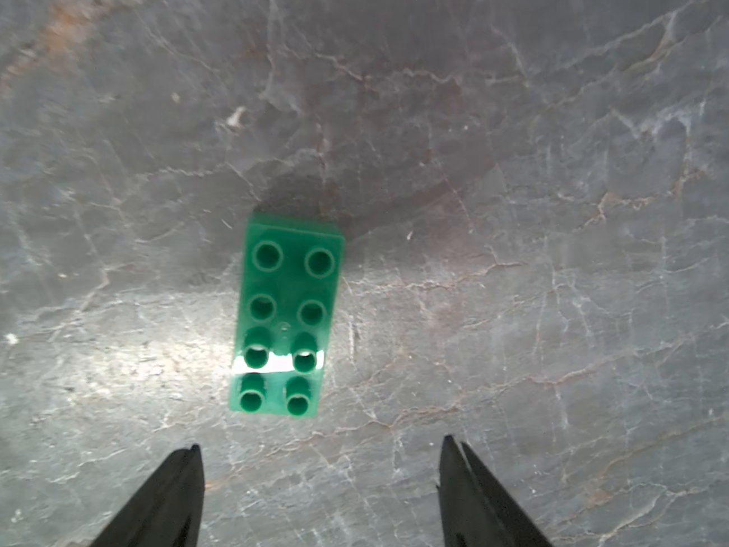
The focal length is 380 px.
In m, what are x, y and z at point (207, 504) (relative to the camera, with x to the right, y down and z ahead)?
(-0.070, 0.096, 0.162)

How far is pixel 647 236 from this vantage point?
0.547 ft

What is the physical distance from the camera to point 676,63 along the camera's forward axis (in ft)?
0.49

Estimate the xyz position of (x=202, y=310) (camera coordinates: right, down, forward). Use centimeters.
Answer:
(-6.2, 1.3, 13.7)

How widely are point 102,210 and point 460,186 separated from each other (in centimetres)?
12.8

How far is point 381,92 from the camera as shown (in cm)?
12.9

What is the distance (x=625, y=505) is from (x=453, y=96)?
0.678ft

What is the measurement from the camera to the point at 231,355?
0.474ft

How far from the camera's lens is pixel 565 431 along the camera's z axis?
0.19 m

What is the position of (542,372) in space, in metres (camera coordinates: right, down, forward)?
(0.075, 0.040, 0.176)

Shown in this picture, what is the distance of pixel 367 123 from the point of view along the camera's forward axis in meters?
0.13

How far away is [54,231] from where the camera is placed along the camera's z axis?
0.12 metres

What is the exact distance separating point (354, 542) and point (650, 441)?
0.487 ft

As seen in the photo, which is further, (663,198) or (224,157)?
(663,198)

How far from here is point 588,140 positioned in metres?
0.15

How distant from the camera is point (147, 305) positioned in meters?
0.13

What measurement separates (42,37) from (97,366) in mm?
107

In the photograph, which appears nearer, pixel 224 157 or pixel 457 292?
pixel 224 157

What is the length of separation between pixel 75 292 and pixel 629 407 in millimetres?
240

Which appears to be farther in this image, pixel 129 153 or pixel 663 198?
pixel 663 198

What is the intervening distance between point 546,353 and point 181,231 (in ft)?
0.51
